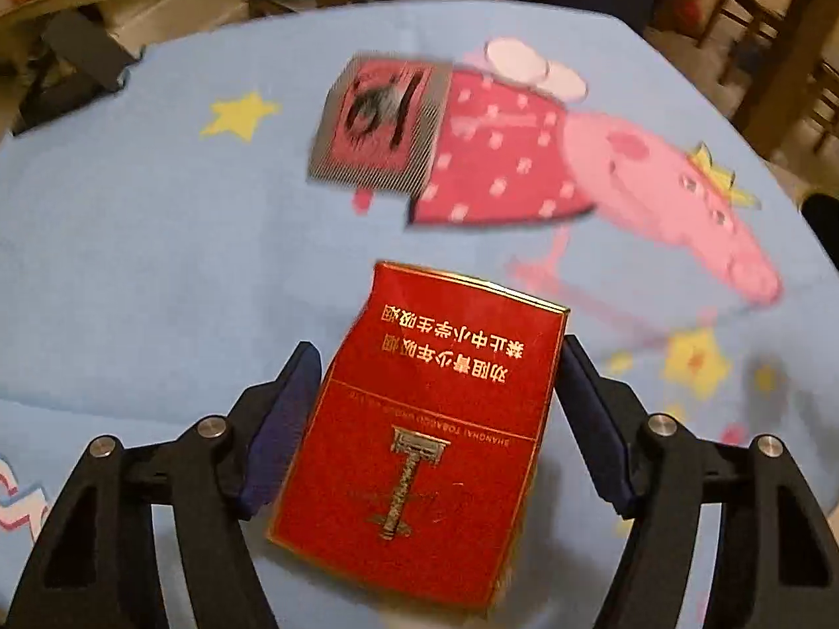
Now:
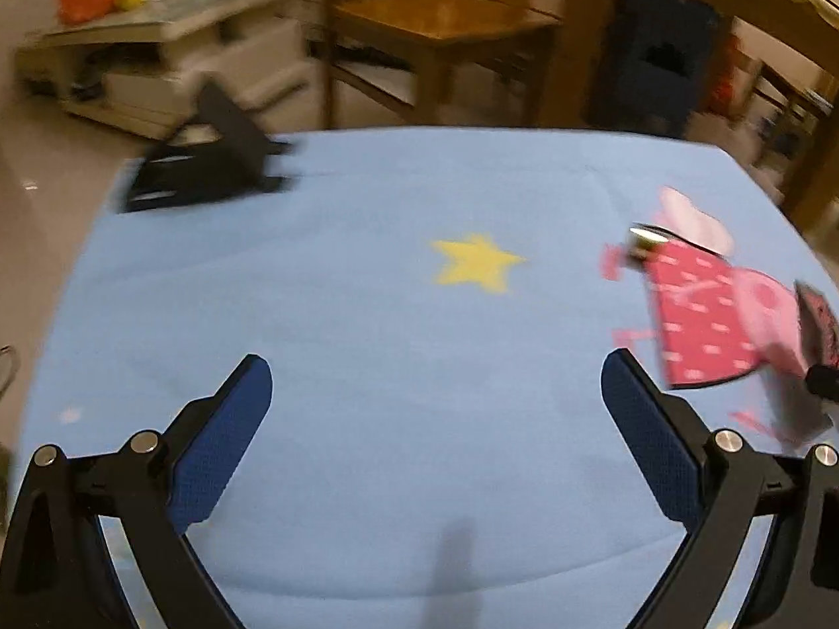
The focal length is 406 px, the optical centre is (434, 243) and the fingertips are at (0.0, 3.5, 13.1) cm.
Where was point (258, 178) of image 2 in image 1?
[105, 84]
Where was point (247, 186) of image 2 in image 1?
[99, 93]
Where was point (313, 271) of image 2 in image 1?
[117, 145]
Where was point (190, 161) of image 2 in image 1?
[62, 84]
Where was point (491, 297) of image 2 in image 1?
[240, 143]
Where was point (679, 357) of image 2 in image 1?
[439, 192]
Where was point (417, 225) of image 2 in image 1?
[209, 94]
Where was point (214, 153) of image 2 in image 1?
[76, 72]
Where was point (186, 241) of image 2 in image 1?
[47, 144]
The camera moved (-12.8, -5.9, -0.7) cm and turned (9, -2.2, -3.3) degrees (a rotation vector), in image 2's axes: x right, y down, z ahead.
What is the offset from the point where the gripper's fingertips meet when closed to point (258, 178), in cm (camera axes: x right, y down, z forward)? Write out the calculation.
Match in image 1: (105, 84)
Lens distortion: too large to triangulate
Depth ≈ 26.2 cm
Right of the camera ≈ -12.3 cm
Down from the camera ≈ -4.5 cm
Offset = (right, down, depth) - fingertips = (-12.3, -4.5, 26.2) - (0.0, 3.5, 13.1) = (-12.3, -8.0, 13.1) cm
Would the fingertips close on that exact spot? no
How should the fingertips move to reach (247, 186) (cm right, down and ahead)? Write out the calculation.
Match in image 1: (99, 93)
Lens distortion: too large to triangulate
Depth ≈ 26.4 cm
Right of the camera ≈ -13.2 cm
Down from the camera ≈ -4.0 cm
Offset = (right, down, depth) - fingertips = (-13.2, -4.0, 26.4) - (0.0, 3.5, 13.1) = (-13.2, -7.5, 13.3) cm
Would the fingertips close on that exact spot? no
